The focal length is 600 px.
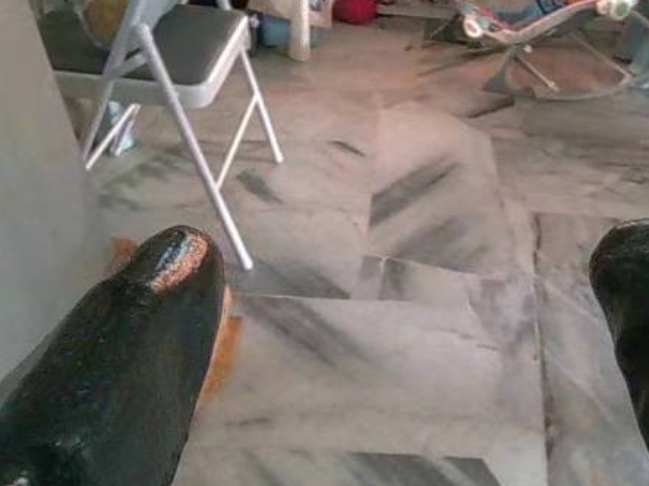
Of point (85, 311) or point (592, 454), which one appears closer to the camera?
point (85, 311)

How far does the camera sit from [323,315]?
1.101m

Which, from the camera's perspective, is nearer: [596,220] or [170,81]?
[170,81]

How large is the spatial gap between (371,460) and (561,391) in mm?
348

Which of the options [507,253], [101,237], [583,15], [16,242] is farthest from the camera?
[583,15]

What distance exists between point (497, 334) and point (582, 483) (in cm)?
28.9

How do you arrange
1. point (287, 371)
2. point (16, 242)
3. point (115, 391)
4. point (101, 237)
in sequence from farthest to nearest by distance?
1. point (287, 371)
2. point (101, 237)
3. point (16, 242)
4. point (115, 391)

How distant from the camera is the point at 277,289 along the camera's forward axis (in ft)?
3.774

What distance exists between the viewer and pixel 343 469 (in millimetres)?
881

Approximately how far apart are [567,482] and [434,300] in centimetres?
39.3

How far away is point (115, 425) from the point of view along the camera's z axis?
65 mm

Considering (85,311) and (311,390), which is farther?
(311,390)

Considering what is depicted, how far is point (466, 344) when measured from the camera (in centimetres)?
104.5

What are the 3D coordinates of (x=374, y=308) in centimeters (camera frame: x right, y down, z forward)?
(9.4, 12.4, 111.2)

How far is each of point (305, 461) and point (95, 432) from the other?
884 mm

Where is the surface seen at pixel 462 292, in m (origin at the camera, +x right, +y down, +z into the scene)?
(0.270, 0.097, 1.143)

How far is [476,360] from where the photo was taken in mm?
1017

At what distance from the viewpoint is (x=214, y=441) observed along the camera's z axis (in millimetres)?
919

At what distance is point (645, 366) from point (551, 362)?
3.329 feet

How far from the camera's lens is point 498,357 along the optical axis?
40.24 inches

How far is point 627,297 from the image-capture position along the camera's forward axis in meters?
0.087

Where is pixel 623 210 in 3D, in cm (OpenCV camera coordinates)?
(70.5, -7.7, 134.0)

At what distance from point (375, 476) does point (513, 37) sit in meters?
1.298
